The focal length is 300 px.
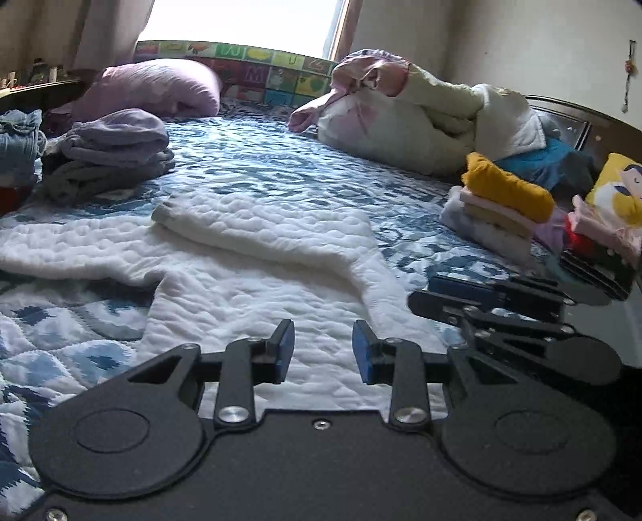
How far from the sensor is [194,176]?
1.554ft

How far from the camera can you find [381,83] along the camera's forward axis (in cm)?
74.6

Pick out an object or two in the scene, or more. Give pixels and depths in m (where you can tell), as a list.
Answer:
- white quilted garment (257, 256): 0.276 m
- blue patterned bedspread (280, 160)
- bundled pale duvet (421, 120): 0.847 m
- lilac pillow (152, 88): 0.913 m

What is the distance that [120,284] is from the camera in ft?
0.707

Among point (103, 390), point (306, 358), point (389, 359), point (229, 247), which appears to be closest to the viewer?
point (103, 390)

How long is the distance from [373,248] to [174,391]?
27.5 centimetres

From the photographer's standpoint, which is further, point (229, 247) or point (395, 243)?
point (395, 243)

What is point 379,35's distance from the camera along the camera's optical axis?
4.844 ft

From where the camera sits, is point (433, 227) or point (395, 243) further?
point (433, 227)

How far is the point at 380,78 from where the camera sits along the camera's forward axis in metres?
0.736

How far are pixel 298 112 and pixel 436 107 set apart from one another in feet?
1.912

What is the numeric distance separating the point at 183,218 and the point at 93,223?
0.110 metres

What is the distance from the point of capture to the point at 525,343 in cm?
11.7

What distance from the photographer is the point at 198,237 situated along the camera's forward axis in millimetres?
273

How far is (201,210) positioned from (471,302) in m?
0.264

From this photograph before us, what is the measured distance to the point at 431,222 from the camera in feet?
1.818

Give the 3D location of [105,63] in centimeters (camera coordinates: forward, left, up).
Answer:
(107.9, 123.6, 110.8)

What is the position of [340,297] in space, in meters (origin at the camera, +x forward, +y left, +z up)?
(0.264, -0.016, -0.036)
